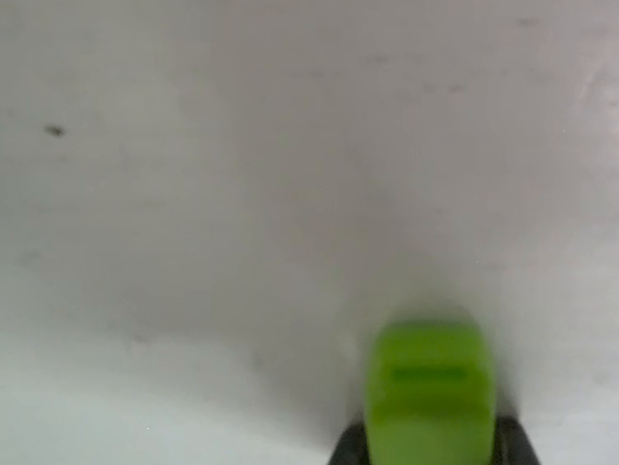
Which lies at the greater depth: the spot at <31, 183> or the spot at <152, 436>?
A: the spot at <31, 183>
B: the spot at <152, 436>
B
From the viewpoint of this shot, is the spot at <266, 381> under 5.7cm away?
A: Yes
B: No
B
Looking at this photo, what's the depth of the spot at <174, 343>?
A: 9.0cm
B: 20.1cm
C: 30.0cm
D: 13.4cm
A
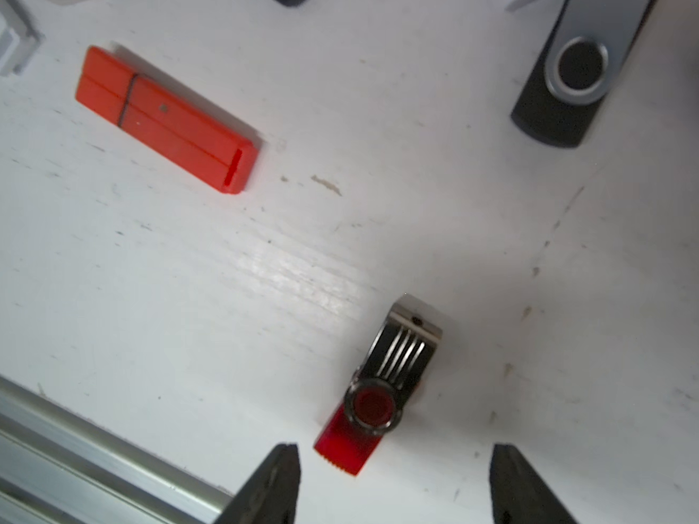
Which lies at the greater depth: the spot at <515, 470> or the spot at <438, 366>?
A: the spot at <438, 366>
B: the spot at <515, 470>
A
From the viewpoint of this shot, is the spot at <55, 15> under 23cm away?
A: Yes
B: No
A
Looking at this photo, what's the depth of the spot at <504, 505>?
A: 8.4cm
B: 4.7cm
A
